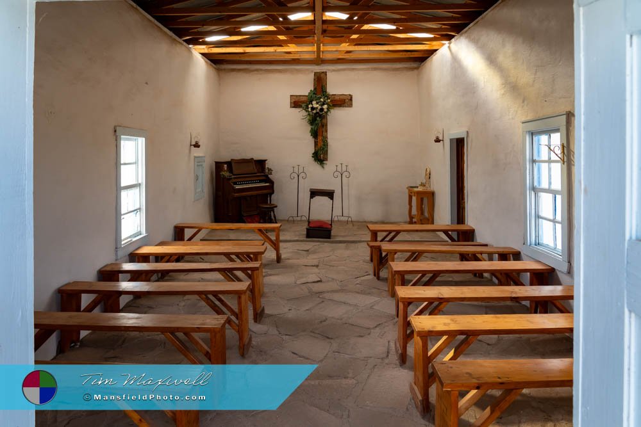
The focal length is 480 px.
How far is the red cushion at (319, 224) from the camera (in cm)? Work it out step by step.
Edges: (308, 223), (331, 224)
True size ≈ 41.5 cm
Size in the image = sqrt((331 - 308)^2 + (224 - 223)^2) = 23 px
Depth = focal length * true size / size in the image = 480 * 41.5 / 23 = 866.1 cm
